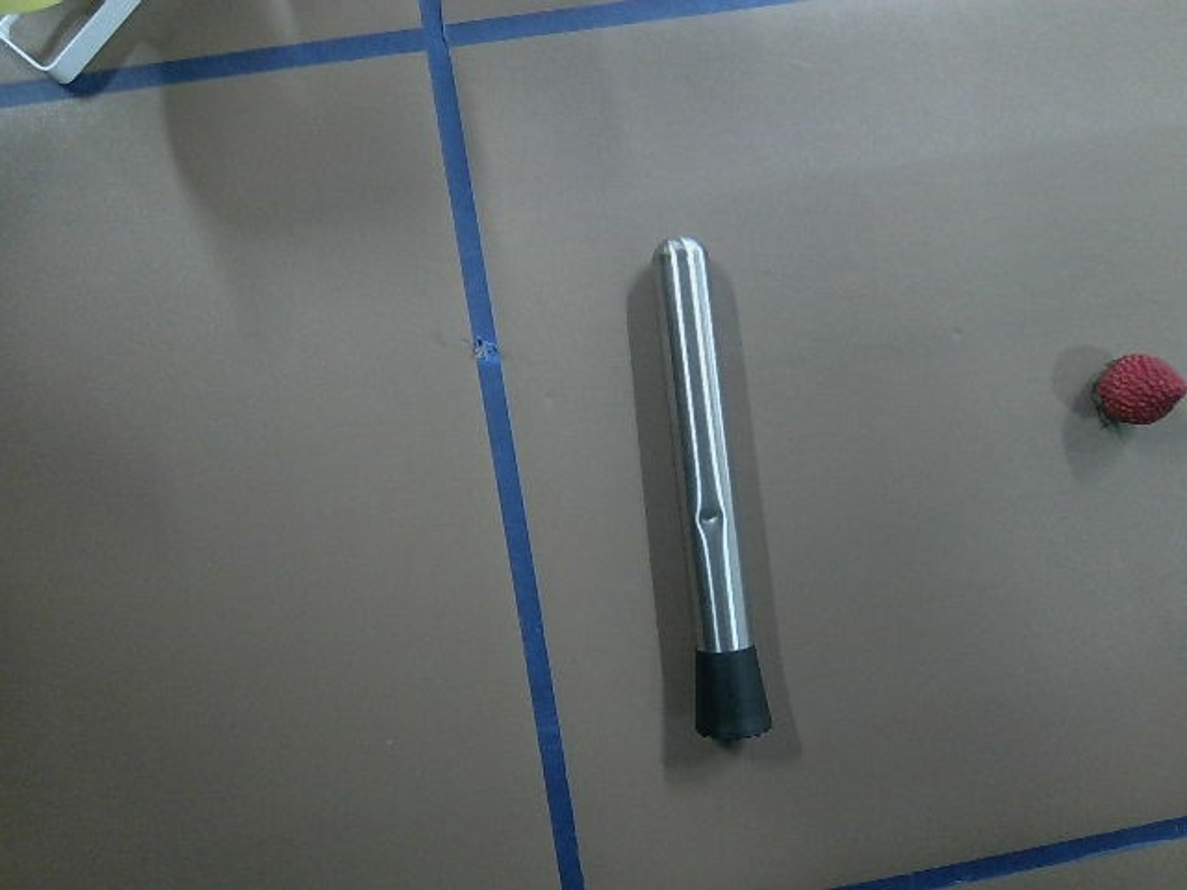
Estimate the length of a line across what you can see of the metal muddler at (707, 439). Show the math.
Real span: about 20.5 cm
Opposite edges: (690, 240), (734, 739)
Span in pixels = sqrt((734 - 690)^2 + (739 - 240)^2) = 501 px
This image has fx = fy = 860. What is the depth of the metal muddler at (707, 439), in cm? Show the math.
Distance = focal length * real span / span in pixels = 860 * 20.5 / 501 = 35.2 cm
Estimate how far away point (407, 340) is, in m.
0.366
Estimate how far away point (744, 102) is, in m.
0.376
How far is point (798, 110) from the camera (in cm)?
37.7
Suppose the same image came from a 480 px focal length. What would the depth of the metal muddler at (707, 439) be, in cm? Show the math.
Distance = focal length * real span / span in pixels = 480 * 20.5 / 501 = 19.6 cm
